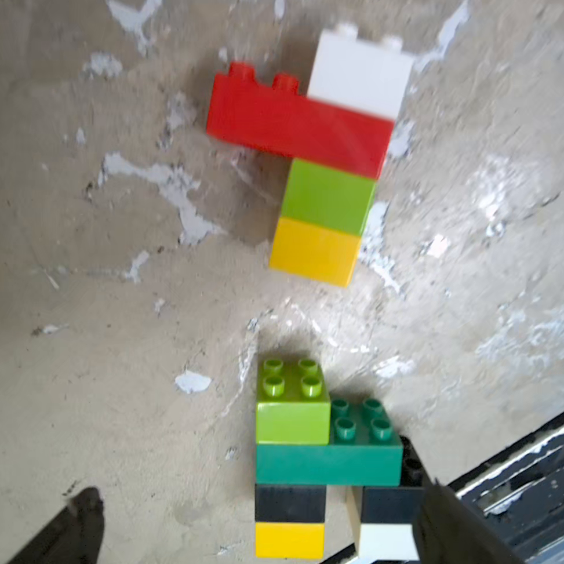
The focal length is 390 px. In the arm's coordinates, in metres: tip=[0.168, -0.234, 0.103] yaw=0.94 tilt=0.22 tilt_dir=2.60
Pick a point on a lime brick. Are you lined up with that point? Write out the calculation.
Lime brick: pixel (294, 399)
Where the gripper would land: (273, 353)
Gap right in the picture ≈ 0.009 m
Gap up in the picture ≈ -0.011 m
Picture right, in the arm's axes = (cos(yaw), sin(yaw)) = (cos(0.94), sin(0.94)) = (0.590, 0.808)
Picture up, in the arm's axes = (-sin(yaw), cos(yaw)) = (-0.808, 0.590)
Move = gap right × picture right + gap up × picture up = 0.009 × (0.590, 0.808) + (-0.011) × (-0.808, 0.590) = (0.014, 0.001) m
Target = tip + move = (0.168, -0.234) + (0.014, 0.001) = (0.182, -0.233) m
Length of the move = √(0.014² + 0.001²) = 0.014 m
Lined up (within 0.02 m)? 0.014 < 0.02, so yes
